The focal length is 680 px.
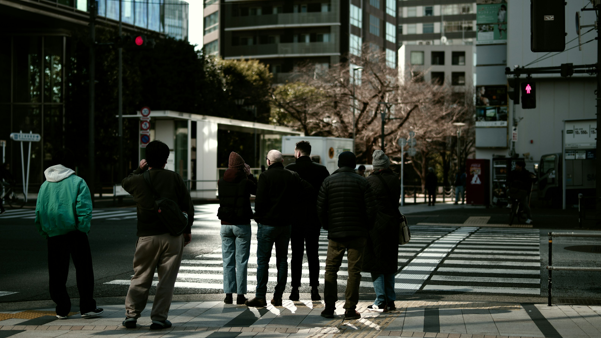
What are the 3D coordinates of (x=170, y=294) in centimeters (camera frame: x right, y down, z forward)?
(-122, 118, 636)

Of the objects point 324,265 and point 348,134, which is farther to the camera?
point 348,134

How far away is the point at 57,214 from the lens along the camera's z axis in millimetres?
6644

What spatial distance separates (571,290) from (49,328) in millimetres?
6265

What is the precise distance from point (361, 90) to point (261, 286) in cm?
3927

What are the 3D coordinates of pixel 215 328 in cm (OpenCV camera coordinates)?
(-78, 147, 626)

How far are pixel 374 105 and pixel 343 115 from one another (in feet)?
7.80

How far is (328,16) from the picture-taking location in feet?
229

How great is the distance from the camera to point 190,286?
355 inches

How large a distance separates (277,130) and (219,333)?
30.6 m

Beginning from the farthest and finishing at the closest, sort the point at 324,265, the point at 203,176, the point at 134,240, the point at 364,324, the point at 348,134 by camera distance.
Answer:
1. the point at 348,134
2. the point at 203,176
3. the point at 134,240
4. the point at 324,265
5. the point at 364,324

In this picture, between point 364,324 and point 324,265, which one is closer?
point 364,324

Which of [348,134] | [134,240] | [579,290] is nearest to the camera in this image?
[579,290]

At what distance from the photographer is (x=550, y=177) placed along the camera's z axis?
102ft

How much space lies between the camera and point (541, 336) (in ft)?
19.6

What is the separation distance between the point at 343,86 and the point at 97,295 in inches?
1477

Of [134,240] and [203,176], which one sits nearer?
[134,240]

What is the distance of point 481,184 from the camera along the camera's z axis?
31.6 m

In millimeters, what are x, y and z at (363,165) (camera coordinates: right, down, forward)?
(2219, -119, 23978)

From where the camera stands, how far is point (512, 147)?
1309 inches

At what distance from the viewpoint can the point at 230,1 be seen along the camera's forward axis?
7112cm

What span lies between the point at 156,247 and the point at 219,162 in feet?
104

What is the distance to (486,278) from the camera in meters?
9.80
